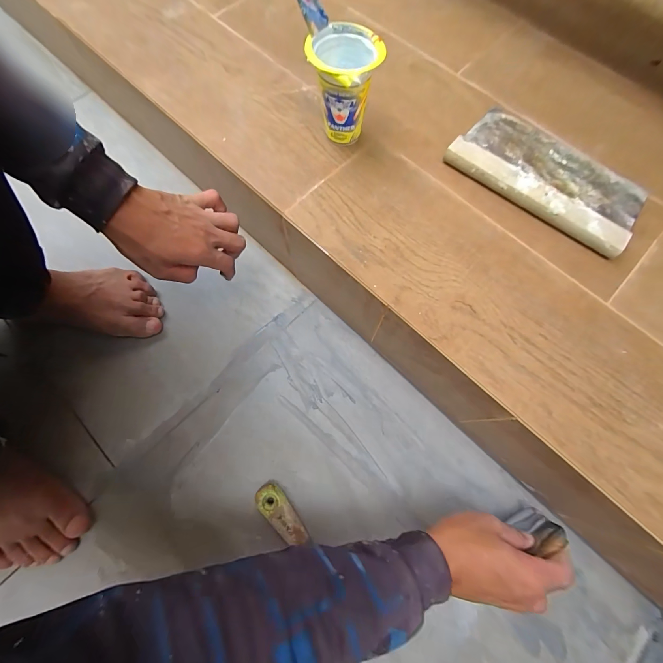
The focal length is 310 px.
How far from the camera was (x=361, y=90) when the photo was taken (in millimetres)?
295

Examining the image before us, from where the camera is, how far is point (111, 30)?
1.342 ft

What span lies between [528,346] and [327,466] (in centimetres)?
26.7

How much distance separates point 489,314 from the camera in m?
0.299

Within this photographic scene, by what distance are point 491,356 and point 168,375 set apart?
401 mm

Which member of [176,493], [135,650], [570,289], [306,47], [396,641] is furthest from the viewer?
[176,493]

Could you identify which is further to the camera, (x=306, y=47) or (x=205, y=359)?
(x=205, y=359)

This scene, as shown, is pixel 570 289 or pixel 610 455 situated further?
pixel 570 289

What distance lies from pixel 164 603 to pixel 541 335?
36.7 cm

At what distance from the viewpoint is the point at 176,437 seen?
40.5 cm

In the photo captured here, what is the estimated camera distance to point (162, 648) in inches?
7.50

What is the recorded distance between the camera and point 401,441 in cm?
40.7

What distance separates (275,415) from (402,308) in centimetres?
22.6

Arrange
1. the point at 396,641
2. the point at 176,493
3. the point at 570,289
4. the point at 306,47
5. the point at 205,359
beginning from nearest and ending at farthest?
the point at 396,641 < the point at 306,47 < the point at 570,289 < the point at 176,493 < the point at 205,359

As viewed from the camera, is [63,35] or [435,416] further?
[63,35]

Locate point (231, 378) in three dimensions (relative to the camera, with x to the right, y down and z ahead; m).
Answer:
(-0.138, 0.065, 0.430)

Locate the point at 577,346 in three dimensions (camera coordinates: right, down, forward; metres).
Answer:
(0.228, 0.014, 0.290)

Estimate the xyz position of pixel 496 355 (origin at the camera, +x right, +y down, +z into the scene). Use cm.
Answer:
(15.2, 2.2, 28.8)

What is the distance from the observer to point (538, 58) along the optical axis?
406 mm

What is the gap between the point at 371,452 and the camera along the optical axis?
0.401 metres

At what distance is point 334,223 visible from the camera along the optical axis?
0.328 meters

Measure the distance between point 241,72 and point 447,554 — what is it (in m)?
0.572

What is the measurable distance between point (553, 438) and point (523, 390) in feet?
0.145
